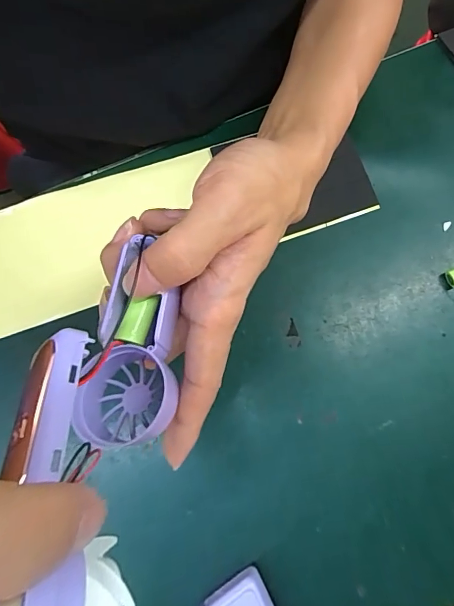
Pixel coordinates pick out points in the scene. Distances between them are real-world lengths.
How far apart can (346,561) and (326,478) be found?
0.048m

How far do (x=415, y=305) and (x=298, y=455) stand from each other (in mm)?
145

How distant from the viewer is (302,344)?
0.324 meters

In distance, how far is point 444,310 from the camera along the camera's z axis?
1.043ft

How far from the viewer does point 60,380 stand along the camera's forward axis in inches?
5.59

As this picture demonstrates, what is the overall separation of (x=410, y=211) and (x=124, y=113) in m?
0.262

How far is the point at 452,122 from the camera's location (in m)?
0.339

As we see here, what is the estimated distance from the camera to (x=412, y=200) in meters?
0.327

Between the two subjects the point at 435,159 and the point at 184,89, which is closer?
the point at 184,89

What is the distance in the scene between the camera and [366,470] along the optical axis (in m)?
0.309

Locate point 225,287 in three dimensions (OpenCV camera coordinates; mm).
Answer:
(1, -10, 190)

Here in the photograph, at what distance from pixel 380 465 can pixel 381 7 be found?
343 millimetres

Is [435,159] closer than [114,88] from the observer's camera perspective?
No

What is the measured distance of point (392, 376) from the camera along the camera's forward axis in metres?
0.316

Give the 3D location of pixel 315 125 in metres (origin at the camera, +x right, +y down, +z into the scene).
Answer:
(0.052, -0.105, 0.214)

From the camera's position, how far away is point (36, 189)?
0.455 meters

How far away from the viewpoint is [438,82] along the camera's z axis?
0.341 metres

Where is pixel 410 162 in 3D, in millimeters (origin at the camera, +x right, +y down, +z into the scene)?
(173, -132, 335)

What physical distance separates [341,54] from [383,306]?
198 millimetres

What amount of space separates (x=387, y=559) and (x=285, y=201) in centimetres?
25.5
